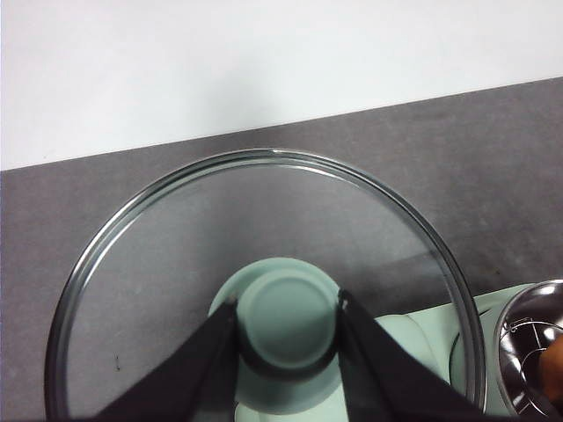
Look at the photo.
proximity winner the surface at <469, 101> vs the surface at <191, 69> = the surface at <191, 69>
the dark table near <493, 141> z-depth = 59 cm
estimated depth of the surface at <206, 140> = 57 cm
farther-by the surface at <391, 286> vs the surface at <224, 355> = 38 cm
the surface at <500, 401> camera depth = 31 cm
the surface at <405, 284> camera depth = 48 cm
